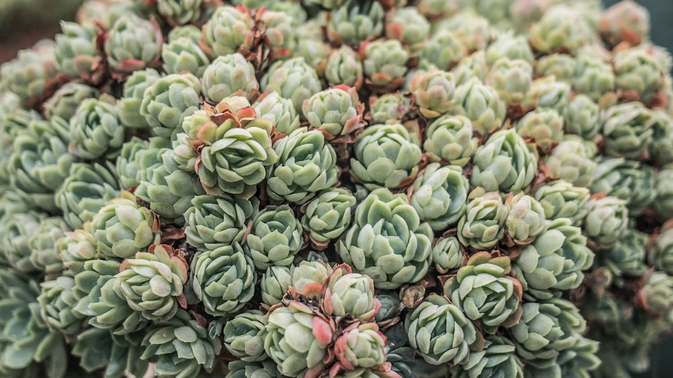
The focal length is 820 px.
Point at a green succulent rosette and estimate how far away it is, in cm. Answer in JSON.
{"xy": [226, 148], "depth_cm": 32.3}
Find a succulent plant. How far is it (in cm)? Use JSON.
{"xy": [387, 241], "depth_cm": 33.2}
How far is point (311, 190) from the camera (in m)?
0.341
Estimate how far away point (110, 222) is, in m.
0.344
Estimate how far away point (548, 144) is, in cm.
38.3
